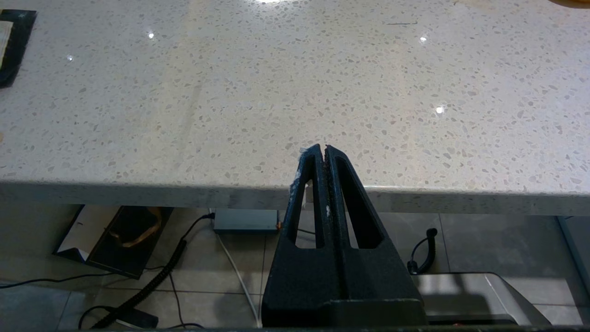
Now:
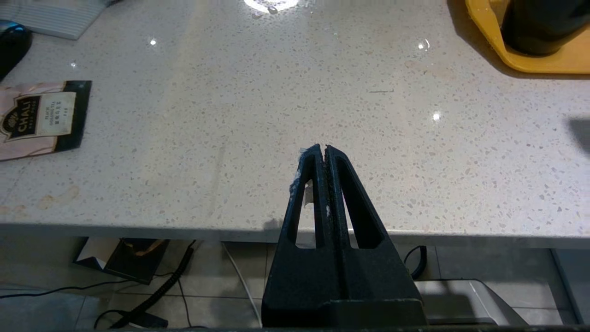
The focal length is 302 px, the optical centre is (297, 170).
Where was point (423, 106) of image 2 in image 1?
[456, 40]
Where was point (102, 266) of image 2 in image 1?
[85, 258]
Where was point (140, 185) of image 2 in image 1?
[88, 131]
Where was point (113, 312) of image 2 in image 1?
[100, 309]
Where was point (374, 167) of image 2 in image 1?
[397, 108]
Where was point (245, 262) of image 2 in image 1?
[242, 255]
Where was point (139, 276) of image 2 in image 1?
[125, 269]
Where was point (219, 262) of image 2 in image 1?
[214, 255]
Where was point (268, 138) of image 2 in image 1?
[258, 75]
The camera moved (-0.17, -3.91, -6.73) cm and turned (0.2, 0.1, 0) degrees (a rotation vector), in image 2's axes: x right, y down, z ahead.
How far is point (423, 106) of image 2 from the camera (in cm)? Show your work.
In image 1: (456, 40)
Lens distortion: small
Without the rotation = (456, 40) rotated by (-0.2, -0.1, 0) degrees = (455, 41)
Parallax in y = 41 − 106 = -65 px
Pixels from centre = 41 − 170 = -129 px
Depth = (focal length × move down − pixels from centre × move ahead) / parallax = (302 × (-3.91) − (-129) × (-6.73)) / (-65) = (-1180.82 − 868.17) / (-65) = -2048.99 / (-65) = 31.5 cm
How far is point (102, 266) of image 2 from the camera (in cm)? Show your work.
In image 1: (85, 258)
Lens distortion: small
Without the rotation = (85, 258) rotated by (-0.2, -0.1, 0) degrees = (84, 259)
Parallax in x = 84 − 102 = -18 px
Pixels from centre = 84 − 297 = -213 px
Depth = (focal length × move right − pixels from centre × move ahead) / parallax = (302 × (-0.17) − (-213) × (-6.73)) / (-18) = (-51.34 − 1433.49) / (-18) = -1484.83 / (-18) = 82.5 cm
